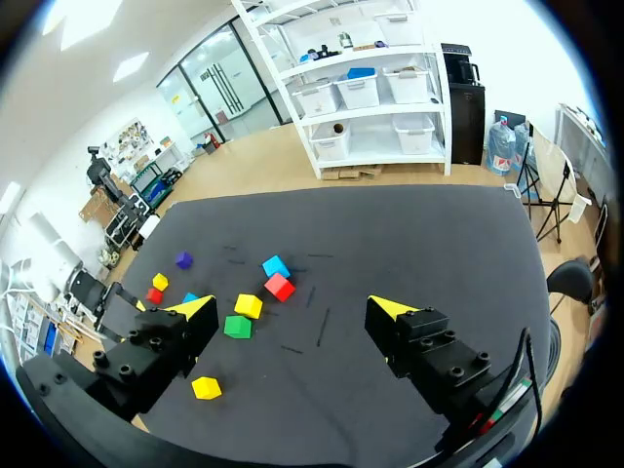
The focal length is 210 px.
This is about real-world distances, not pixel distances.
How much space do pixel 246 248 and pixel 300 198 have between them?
16.9cm

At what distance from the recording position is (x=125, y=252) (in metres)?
2.795

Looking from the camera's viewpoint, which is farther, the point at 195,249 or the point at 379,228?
the point at 195,249

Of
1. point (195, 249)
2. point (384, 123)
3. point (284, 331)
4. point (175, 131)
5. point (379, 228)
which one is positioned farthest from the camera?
point (175, 131)

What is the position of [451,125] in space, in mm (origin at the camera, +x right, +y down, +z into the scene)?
(1102, -739, 1044)

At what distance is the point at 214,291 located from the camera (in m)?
0.385

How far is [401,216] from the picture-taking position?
33.1 centimetres

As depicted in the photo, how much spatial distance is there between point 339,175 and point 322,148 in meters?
0.280

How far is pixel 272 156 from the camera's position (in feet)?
8.326

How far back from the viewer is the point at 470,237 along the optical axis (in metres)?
0.244

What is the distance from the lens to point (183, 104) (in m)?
3.411

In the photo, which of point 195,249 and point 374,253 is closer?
point 374,253

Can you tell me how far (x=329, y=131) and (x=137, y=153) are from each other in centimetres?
402.2

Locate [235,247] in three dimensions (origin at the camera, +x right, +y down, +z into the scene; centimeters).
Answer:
(-14.5, 4.5, 45.2)

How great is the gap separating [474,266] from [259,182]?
2.153 m

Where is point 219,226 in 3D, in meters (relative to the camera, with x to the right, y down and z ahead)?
(-0.219, -0.002, 0.541)

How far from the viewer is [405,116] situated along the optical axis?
1292mm

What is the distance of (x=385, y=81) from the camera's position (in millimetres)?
1213

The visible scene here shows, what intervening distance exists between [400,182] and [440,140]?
53.7 centimetres

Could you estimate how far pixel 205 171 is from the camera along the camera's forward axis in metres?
3.347

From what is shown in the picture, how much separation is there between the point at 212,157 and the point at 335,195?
4072 millimetres

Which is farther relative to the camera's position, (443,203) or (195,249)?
(195,249)

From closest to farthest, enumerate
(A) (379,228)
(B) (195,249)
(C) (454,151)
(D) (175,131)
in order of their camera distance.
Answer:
1. (A) (379,228)
2. (B) (195,249)
3. (C) (454,151)
4. (D) (175,131)
